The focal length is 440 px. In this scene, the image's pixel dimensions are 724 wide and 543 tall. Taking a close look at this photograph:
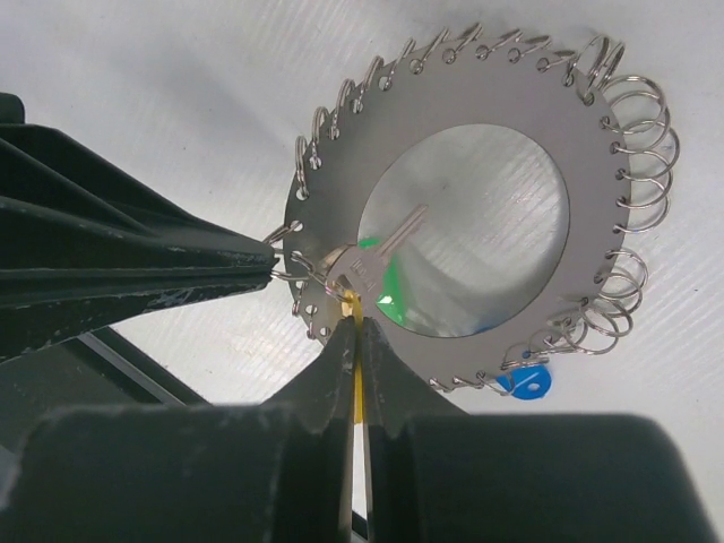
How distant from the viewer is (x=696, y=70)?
0.556ft

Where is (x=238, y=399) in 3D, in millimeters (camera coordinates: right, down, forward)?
(-77, 77, 273)

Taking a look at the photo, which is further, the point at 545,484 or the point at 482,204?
the point at 482,204

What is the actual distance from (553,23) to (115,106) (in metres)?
0.202

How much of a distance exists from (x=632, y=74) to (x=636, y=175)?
0.040 metres

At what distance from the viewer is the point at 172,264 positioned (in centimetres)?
11.8

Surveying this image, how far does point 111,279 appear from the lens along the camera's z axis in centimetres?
10.8

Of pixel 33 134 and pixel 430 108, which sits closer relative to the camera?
pixel 33 134

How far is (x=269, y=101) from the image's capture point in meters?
0.203

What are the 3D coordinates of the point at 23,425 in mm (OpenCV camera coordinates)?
(-249, 110, 322)

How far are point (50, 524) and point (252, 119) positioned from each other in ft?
0.663

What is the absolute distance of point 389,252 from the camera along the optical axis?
0.193 meters

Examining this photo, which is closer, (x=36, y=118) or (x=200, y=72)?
(x=200, y=72)

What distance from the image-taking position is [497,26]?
17.6 cm

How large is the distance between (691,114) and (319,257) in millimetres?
159

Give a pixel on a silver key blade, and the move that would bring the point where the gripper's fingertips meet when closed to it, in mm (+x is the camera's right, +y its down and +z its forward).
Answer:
(393, 242), offset (15, -32, 48)

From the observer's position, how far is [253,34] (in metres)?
0.194

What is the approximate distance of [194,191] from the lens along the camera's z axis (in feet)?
0.741
